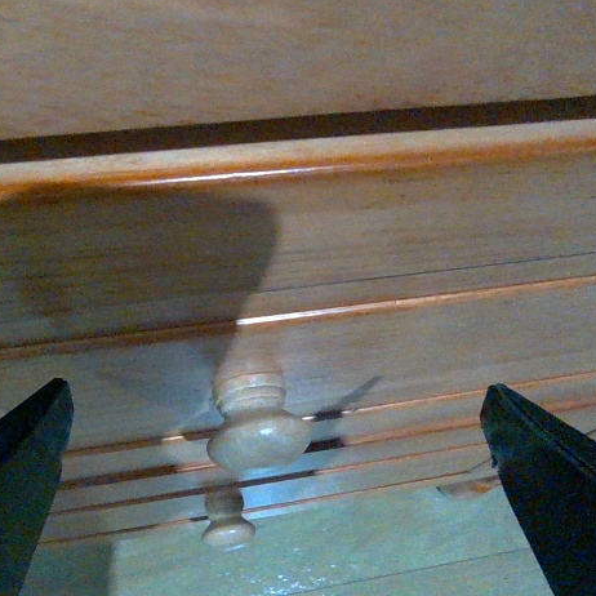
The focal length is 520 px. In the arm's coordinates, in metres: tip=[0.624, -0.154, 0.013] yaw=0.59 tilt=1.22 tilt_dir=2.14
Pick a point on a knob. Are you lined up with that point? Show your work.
Knob: at (258, 434)
Going straight down, the gripper lands at: (274, 402)
Offset right in the picture ≈ -0.002 m
Offset up in the picture ≈ -0.002 m
Picture right, in the arm's axes = (cos(yaw), sin(yaw)) = (cos(0.59), sin(0.59)) = (0.831, 0.556)
Picture up, in the arm's axes = (-sin(yaw), cos(yaw)) = (-0.556, 0.831)
Move = offset right * picture right + offset up * picture up = -0.002 * (0.831, 0.556) + (-0.002) * (-0.556, 0.831) = (-0.001, -0.003) m
Target = tip + move = (0.624, -0.154) + (-0.001, -0.003) = (0.623, -0.157) m
Distance to move = sqrt((-0.001)^2 + (-0.003)^2) = 0.003 m
Lined up (within 0.02 m)? 0.003 < 0.02, so yes
